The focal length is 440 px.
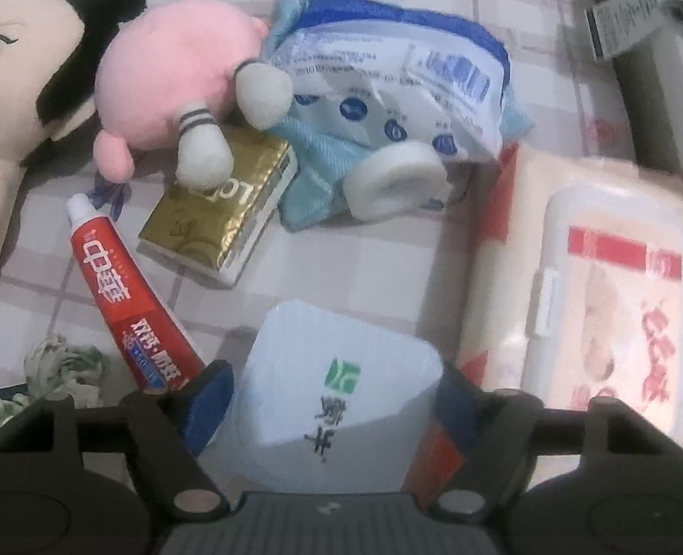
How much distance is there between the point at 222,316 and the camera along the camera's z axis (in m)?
0.222

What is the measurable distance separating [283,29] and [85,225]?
0.509 ft

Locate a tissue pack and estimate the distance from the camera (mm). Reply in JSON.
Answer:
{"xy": [335, 402], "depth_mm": 123}

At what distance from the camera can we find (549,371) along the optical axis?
0.154 m

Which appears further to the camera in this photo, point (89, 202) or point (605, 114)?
point (605, 114)

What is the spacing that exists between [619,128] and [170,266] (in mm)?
304

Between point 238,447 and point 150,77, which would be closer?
point 238,447

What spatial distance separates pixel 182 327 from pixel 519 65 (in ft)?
0.910

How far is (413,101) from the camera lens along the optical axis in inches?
7.77

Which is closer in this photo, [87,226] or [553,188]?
[553,188]

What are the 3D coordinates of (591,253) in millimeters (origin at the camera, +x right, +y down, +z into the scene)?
(105, -10, 166)

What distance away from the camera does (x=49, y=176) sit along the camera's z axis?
255 millimetres

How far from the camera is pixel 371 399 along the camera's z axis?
0.122m

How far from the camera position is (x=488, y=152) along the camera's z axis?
0.683 feet

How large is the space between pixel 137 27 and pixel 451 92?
0.170m

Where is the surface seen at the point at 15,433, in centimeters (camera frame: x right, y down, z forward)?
(-6.4, 3.1, 6.7)

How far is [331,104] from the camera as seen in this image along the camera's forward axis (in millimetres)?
217

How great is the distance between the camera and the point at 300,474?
0.117 meters
